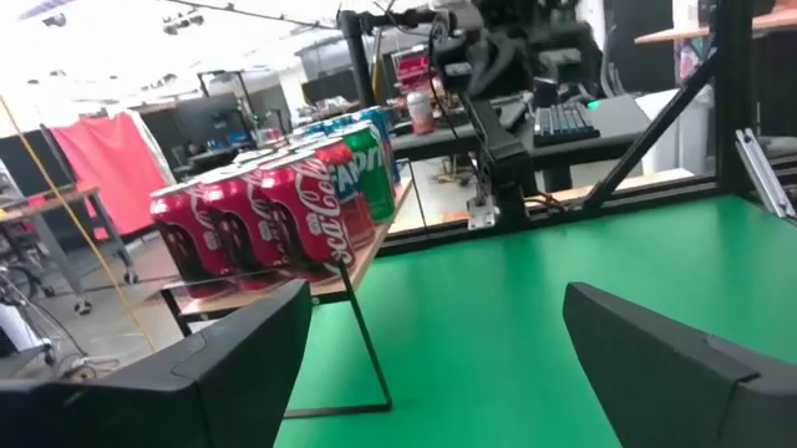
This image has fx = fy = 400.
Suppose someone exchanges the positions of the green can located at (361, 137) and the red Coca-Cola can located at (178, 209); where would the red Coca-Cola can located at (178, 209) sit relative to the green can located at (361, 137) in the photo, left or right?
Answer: right
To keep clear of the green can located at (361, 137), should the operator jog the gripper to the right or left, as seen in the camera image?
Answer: right
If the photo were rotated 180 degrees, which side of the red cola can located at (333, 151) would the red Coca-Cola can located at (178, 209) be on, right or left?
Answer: right
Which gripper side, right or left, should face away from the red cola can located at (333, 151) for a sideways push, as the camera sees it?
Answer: right
